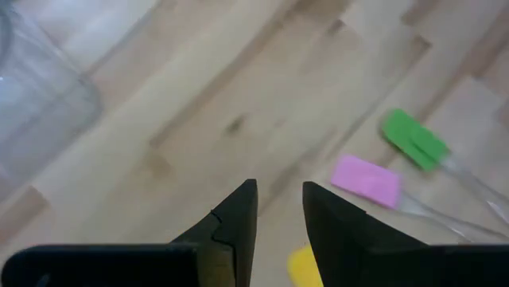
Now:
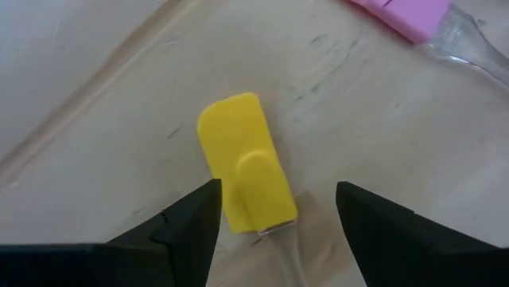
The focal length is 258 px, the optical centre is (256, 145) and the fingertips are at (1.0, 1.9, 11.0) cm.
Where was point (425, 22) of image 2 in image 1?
[388, 200]
